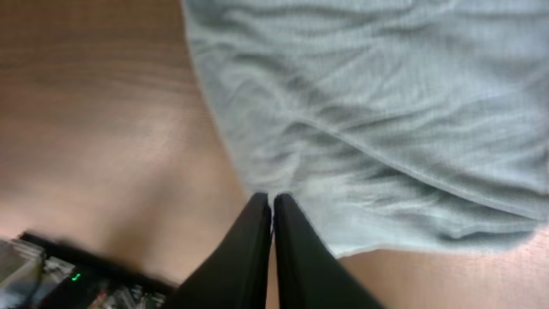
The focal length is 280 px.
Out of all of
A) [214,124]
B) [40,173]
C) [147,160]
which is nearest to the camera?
[214,124]

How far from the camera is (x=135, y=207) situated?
0.36 m

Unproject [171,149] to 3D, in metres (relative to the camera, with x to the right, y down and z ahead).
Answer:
(-0.100, -0.004, 0.277)

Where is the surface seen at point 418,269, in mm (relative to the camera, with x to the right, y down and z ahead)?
(127, 101, 240)

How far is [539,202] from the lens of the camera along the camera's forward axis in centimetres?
17.8

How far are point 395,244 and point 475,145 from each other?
0.10m

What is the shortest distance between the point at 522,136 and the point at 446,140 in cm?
3.9

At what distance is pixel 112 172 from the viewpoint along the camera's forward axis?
13.15 inches

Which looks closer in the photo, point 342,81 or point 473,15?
point 473,15

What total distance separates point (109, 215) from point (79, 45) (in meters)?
0.24

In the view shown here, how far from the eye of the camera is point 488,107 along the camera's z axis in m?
0.16

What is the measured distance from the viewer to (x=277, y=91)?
204mm

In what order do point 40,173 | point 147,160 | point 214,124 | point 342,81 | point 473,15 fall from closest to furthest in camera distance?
point 473,15 → point 342,81 → point 214,124 → point 147,160 → point 40,173

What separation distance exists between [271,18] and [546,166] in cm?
19.1

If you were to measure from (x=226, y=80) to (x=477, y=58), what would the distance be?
16.1 cm

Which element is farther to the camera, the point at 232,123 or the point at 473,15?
the point at 232,123

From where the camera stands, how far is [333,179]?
0.22m

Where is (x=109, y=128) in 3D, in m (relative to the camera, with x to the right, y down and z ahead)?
(-0.174, -0.027, 0.296)

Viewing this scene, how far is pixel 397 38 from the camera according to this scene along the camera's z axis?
0.528 feet

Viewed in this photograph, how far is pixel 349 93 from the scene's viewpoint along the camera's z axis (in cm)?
18.6

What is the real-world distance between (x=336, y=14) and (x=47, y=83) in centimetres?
30.9

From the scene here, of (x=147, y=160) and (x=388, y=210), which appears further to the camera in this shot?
(x=147, y=160)

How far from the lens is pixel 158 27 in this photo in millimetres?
214
